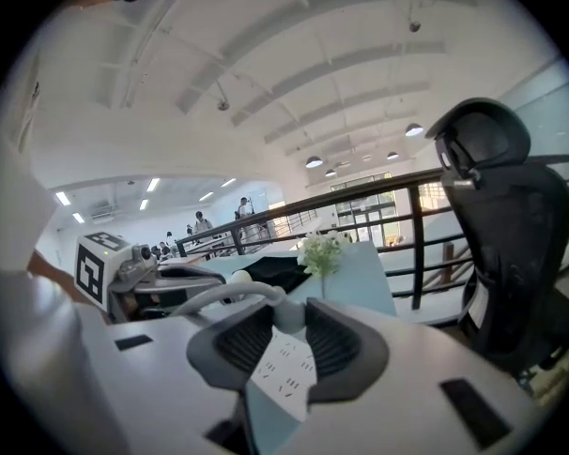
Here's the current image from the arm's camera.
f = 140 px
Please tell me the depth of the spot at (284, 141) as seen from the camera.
It's about 4.60 meters away.
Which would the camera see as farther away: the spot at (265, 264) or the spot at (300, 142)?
The spot at (300, 142), by depth.
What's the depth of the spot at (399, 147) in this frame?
Maybe 4.39 meters.
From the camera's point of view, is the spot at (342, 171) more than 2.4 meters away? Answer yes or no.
Yes.
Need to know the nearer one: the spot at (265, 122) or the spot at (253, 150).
The spot at (265, 122), I think.
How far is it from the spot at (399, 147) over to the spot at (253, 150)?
~5.82 meters
